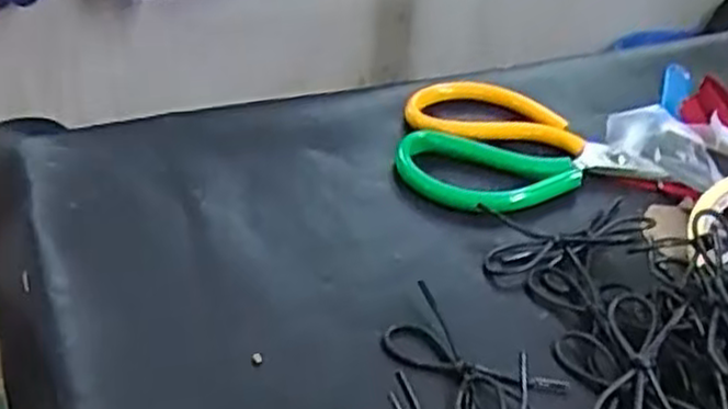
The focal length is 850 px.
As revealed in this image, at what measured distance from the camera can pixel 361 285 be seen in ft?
1.274

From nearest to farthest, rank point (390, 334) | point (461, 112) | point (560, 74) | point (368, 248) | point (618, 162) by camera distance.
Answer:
point (390, 334)
point (368, 248)
point (618, 162)
point (461, 112)
point (560, 74)

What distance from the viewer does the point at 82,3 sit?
1.224 m

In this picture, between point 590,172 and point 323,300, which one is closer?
point 323,300

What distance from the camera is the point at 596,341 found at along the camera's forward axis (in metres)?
0.363

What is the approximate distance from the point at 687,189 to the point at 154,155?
282 millimetres

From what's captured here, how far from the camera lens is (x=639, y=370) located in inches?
13.35

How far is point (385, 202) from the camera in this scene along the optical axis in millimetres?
438

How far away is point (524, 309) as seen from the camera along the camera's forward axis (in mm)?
386

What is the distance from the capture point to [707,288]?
13.72 inches

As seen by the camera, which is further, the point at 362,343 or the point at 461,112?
the point at 461,112

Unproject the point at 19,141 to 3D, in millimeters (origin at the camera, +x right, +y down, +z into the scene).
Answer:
(-181, -33, 463)

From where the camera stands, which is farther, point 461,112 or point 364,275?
point 461,112

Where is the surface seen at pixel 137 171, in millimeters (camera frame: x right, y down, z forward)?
(-114, -17, 438)

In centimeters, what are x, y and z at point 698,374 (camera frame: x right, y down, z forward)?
(13.9, 7.1, 34.3)

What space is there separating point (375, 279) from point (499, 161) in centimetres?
11.6

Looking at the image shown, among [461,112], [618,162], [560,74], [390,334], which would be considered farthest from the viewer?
[560,74]

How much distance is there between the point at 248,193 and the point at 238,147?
0.125 ft

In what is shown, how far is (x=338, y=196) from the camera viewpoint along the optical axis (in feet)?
1.444

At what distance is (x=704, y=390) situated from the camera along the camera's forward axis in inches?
13.41

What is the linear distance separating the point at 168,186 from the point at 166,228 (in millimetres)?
26

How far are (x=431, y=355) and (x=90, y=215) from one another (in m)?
0.180

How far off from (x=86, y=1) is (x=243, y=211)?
0.909 metres
